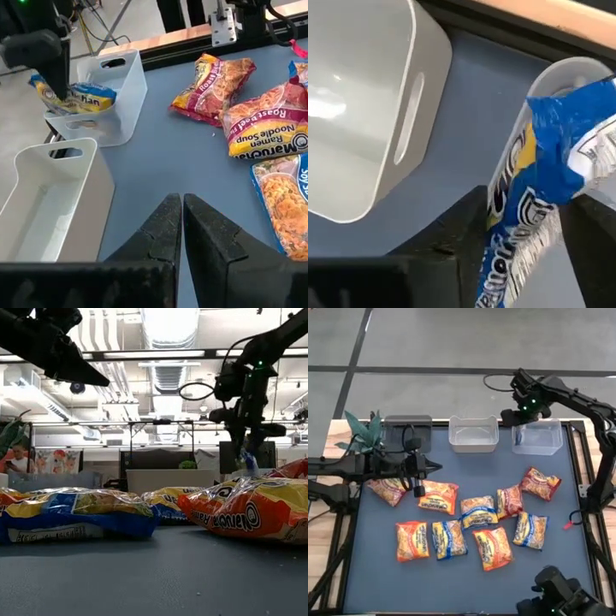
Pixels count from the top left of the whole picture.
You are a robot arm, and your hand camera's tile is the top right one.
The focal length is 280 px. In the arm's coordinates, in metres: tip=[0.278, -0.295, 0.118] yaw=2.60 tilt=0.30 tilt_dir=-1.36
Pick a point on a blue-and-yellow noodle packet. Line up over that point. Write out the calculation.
Blue-and-yellow noodle packet: at (560, 163)
Spot straight below the gripper: (531, 200)
Gap right in the image: about 0.010 m
Gap up in the image: about 0.020 m
Image right, in the arm's axes = (cos(yaw), sin(yaw)) = (cos(2.60), sin(2.60)) = (-0.857, 0.516)
Image up, in the arm's axes = (-sin(yaw), cos(yaw)) = (-0.516, -0.857)
Move = gap right * image right + gap up * image up = 0.010 * (-0.857, 0.516) + 0.020 * (-0.516, -0.857) = (-0.019, -0.012) m
Target = tip + move = (0.278, -0.295) + (-0.019, -0.012) = (0.259, -0.307) m
Distance to move = sqrt((-0.019)^2 + (-0.012)^2) = 0.022 m
Lined up before moving (within 0.02 m)? 0.022 >= 0.02, so no
